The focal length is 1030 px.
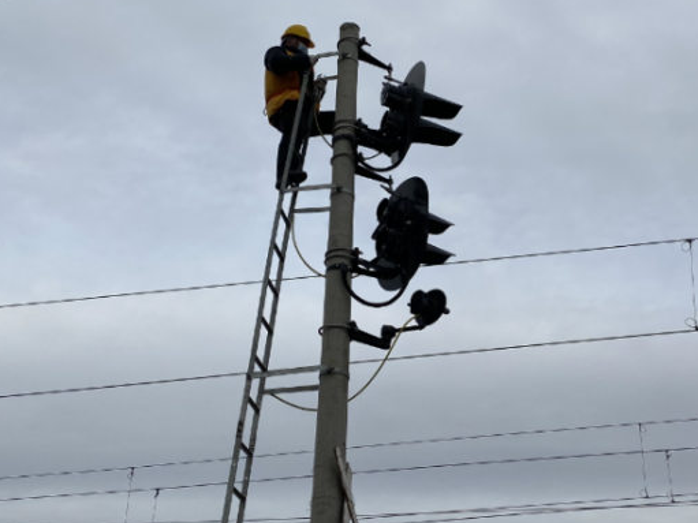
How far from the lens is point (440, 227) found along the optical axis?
6.85m

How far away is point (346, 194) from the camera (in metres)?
6.99

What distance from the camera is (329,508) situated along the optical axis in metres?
5.87

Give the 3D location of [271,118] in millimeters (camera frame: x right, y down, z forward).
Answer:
(-588, -1095, 7968)

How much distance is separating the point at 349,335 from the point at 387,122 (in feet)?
5.43

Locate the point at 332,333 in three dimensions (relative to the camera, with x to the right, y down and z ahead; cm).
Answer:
(-10, 45, 647)

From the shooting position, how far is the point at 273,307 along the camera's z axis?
7.14 meters

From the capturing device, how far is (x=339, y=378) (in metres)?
6.29

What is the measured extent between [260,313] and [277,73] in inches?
79.8

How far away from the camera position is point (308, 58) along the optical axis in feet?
25.8

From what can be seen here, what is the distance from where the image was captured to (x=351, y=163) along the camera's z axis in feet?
23.2

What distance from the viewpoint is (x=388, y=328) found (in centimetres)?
669

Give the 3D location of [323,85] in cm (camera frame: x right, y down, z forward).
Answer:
(-19, -133, 785)

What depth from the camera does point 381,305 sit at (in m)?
6.84
